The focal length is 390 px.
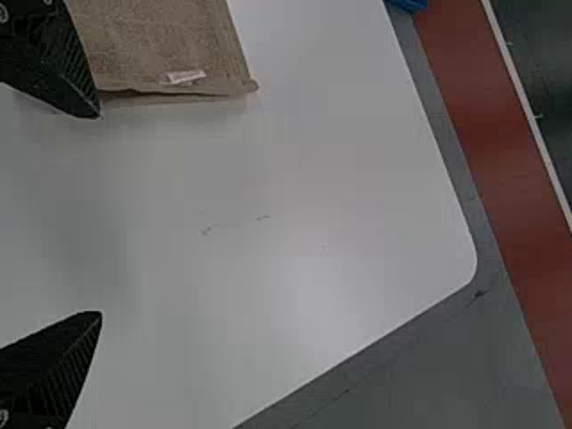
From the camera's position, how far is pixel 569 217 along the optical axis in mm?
2590

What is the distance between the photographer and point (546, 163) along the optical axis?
102.41 inches

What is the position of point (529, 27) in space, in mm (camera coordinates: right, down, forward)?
(1760, -1357, 2942)

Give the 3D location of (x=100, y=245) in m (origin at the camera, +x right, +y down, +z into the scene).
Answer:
(-0.122, 0.021, 0.245)

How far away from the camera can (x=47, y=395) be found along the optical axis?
11.8 cm

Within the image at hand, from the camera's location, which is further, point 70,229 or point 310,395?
point 310,395

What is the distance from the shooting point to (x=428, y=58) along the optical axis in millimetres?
2087

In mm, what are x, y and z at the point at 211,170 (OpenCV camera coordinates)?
(-59, -35, 304)

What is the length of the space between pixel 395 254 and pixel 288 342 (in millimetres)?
153

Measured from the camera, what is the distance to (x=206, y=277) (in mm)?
282

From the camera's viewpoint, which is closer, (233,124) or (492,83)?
(233,124)

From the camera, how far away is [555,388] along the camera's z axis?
207.6 cm

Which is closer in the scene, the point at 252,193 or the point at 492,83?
the point at 252,193

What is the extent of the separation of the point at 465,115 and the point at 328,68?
6.702 ft

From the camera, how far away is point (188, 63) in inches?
11.92

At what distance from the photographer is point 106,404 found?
22.7 cm

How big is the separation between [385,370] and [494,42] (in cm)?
222.8

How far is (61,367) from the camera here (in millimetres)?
128

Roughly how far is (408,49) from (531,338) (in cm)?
159.8

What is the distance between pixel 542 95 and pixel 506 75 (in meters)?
0.437

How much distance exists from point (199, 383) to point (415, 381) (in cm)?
149.3

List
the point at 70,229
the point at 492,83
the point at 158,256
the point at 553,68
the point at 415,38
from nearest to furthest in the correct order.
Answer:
the point at 70,229, the point at 158,256, the point at 415,38, the point at 492,83, the point at 553,68

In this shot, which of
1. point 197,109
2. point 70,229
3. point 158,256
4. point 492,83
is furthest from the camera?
point 492,83
